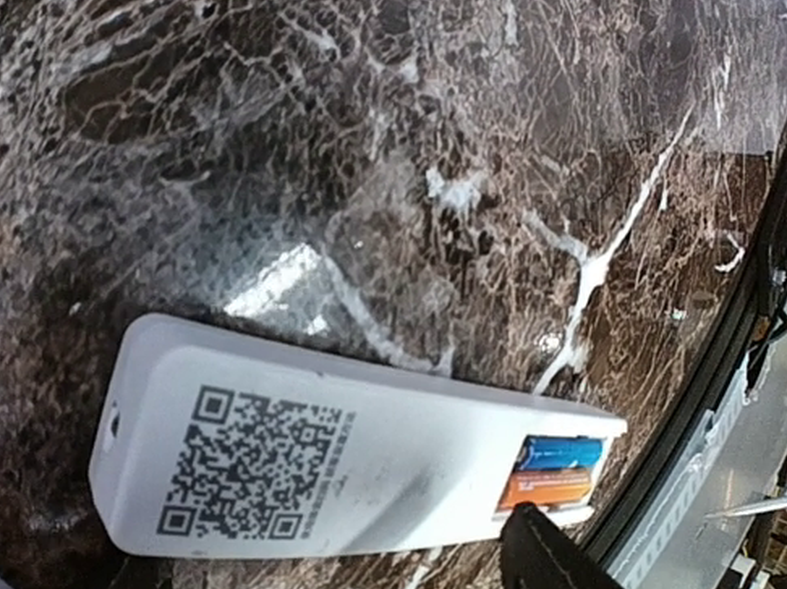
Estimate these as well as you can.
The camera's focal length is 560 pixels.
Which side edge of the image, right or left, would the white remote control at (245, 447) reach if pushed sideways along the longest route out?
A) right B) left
A
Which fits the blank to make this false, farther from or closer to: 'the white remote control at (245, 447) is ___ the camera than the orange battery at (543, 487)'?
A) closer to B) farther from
B
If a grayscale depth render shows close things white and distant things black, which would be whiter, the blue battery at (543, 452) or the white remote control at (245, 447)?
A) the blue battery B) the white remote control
B
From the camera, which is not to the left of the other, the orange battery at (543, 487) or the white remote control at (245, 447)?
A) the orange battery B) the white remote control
A
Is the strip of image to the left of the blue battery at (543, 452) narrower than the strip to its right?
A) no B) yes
A
